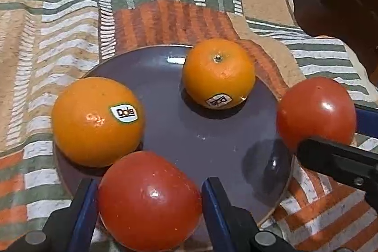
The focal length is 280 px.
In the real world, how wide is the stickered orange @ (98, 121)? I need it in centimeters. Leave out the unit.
6.4

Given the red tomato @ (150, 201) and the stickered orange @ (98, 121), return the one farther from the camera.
stickered orange

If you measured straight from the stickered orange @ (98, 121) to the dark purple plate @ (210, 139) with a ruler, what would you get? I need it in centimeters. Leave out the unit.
10.0

